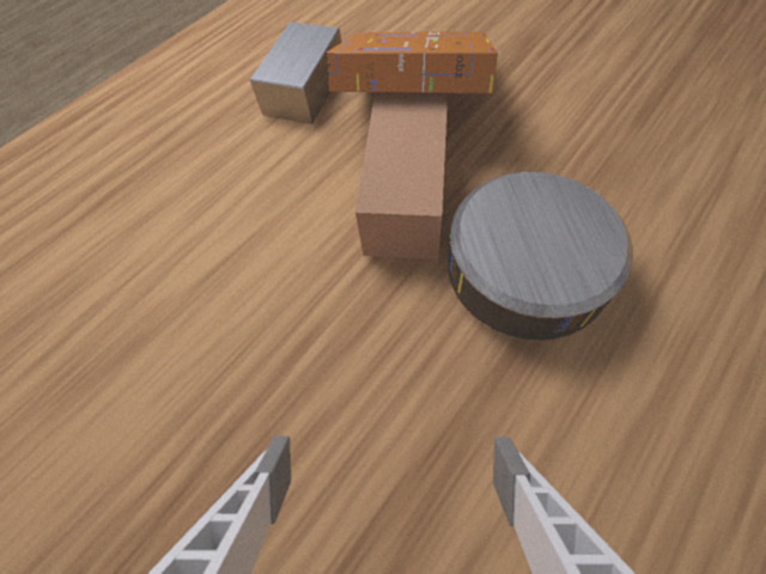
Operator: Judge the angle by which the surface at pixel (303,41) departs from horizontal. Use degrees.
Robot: Around 0 deg.
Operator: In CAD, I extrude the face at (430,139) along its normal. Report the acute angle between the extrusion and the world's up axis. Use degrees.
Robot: Around 0 deg.
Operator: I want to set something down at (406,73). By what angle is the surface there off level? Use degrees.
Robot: Around 64 deg.
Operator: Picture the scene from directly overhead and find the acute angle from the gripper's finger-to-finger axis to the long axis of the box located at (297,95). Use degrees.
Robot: Around 73 deg.
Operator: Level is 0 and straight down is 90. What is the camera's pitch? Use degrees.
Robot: Around 61 deg.
